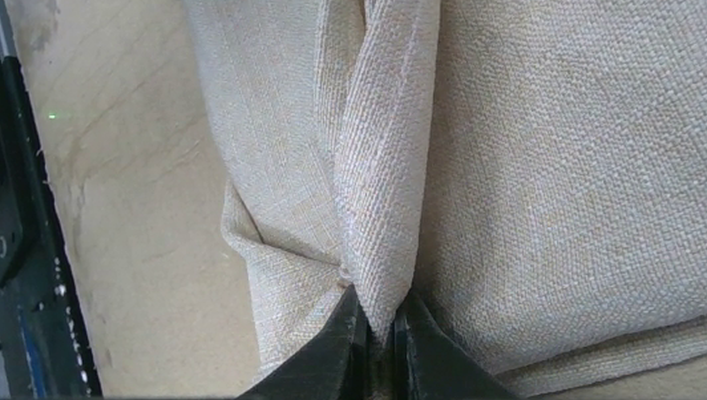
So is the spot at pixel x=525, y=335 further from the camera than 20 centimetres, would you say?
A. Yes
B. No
B.
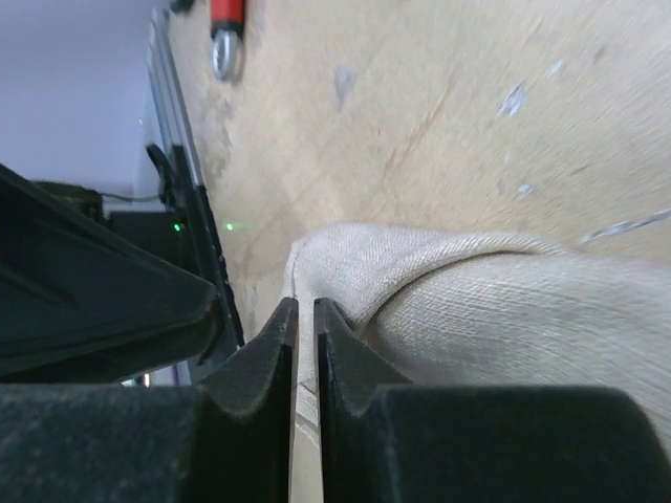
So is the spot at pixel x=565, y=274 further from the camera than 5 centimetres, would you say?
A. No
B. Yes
B.
